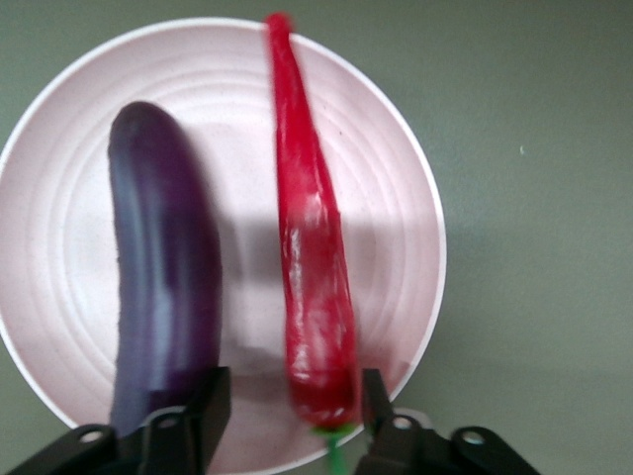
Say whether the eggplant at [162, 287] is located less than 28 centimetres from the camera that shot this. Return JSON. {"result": true}
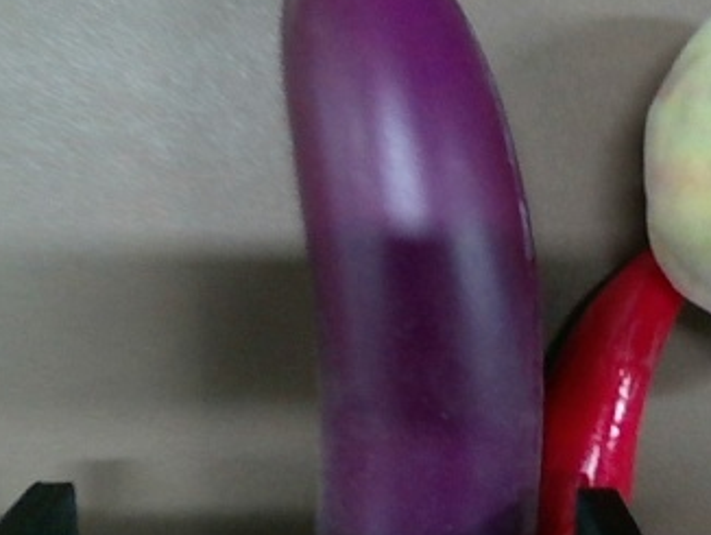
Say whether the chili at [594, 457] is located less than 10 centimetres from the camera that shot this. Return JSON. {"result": false}
